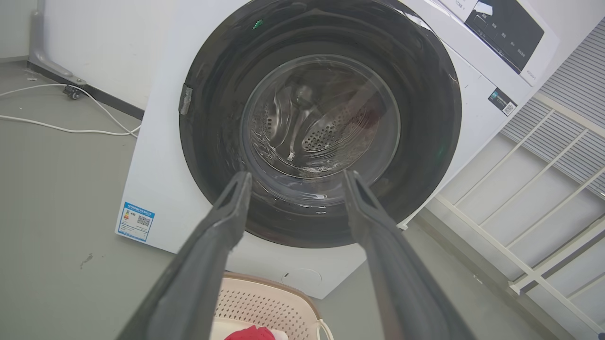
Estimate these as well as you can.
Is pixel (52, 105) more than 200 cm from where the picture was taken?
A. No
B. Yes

A

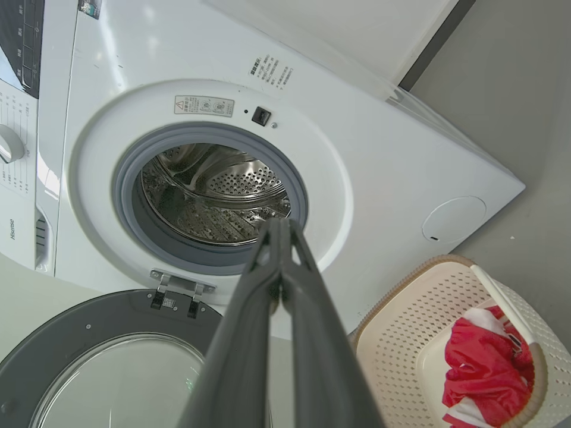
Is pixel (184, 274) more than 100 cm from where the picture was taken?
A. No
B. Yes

A

